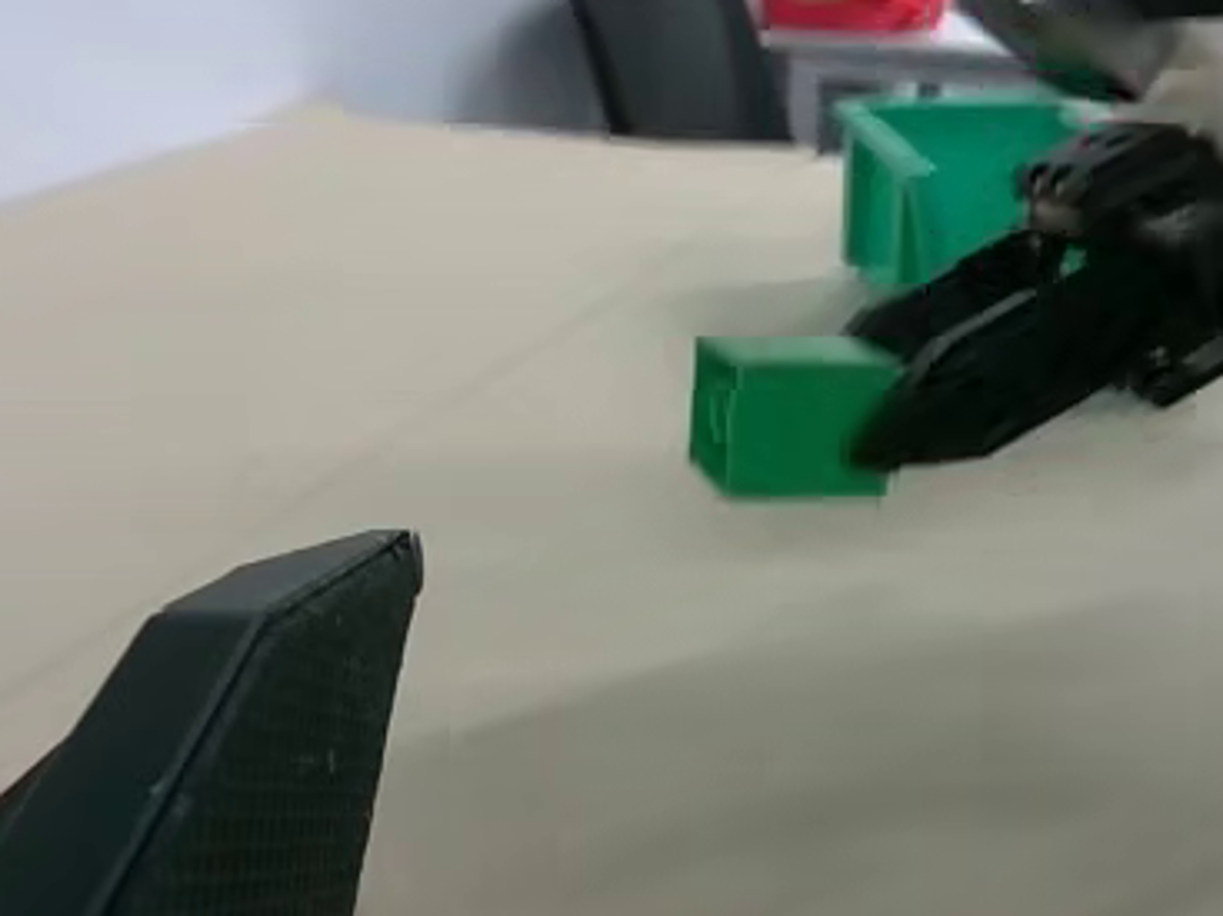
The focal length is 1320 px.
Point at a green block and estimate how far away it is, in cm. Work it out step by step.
Location: (781, 411)
Opposite edges: (694, 418), (864, 418)
Span in the image = 864 − 694 = 170 px
Physical span ≈ 3.6 cm
Distance = focal length × physical span / span in the image = 1320 × 3.6 / 170 = 28.0 cm
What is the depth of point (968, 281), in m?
0.32
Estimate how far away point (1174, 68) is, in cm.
28.7
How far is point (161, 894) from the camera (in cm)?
6.1
